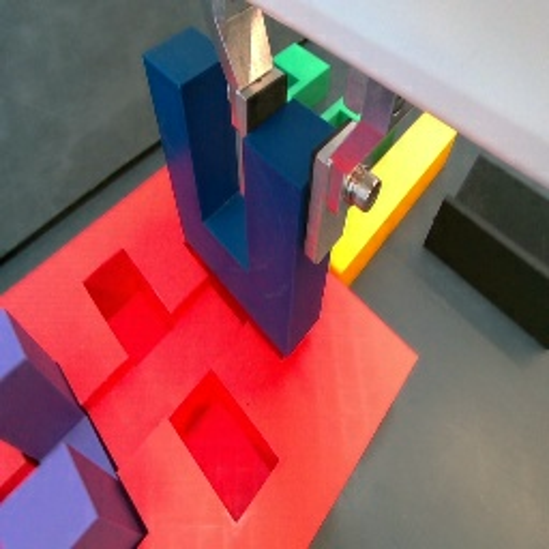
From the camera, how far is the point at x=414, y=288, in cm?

That's 30.4 cm.

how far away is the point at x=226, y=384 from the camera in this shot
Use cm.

Around 20.9 cm.

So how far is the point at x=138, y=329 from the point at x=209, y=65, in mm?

I'd say 173 mm.

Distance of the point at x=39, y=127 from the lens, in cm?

Roughly 32.0 cm from the viewpoint.

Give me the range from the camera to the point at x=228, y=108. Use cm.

The camera is 17.8 cm from the point at x=228, y=108.

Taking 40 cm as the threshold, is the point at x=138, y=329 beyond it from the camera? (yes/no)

No.

